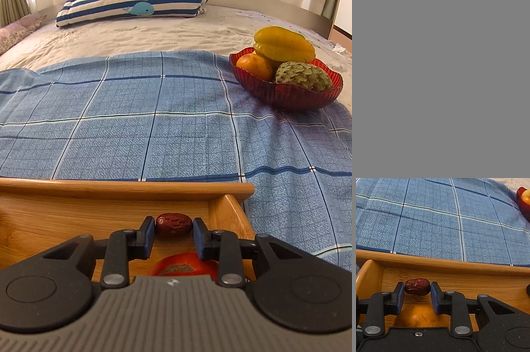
Operator: Estimate the distance from the camera to the orange at <419, 316>. Reply in plain English.
Robot: 4.9 in, roughly.
Operator: Estimate the distance from the camera to point <391, 200>. Reply in plain English.
Robot: 9.5 in, roughly.
Operator: Estimate the distance from the camera to point <498, 222>. Reply in plain English.
Robot: 12.9 in, roughly.
Operator: Estimate the distance from the camera to point <479, 257>. Reply in plain English.
Robot: 10.0 in, roughly.
Operator: Estimate the distance from the camera to point <380, 289>. Reply in plain English.
Robot: 6.4 in, roughly.
Operator: Estimate the distance from the camera to point <384, 295>. Reply in plain English.
Robot: 3.9 in, roughly.
Operator: What distance is point <458, 205> from the camera at? Reply in plain English.
Robot: Estimated at 11.9 in.
Operator: how far apart point <458, 205> and the orange at <419, 316>
Reply in plain English.
Robot: Looks like 9.8 in.
